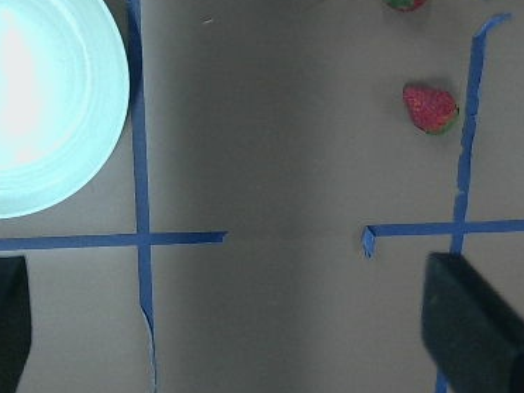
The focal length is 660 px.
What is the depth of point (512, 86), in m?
0.47
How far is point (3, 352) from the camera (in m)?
0.12
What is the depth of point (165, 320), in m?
0.52
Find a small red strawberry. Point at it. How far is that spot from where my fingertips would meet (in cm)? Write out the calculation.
Where the fingertips would meet: pixel (225, 271), depth ≈ 15.9 cm
Small red strawberry: pixel (434, 110), depth ≈ 44.8 cm
Forward = object depth − fingertip depth = 44.8 − 15.9 = 28.9 cm
Right of the fingertips ≈ 16.3 cm
Down from the fingertips ≈ -3.9 cm
Straight-line distance = √(forward² + right² + down²) = √(28.9² + 16.3² + (-3.9)²) = 33.4 cm
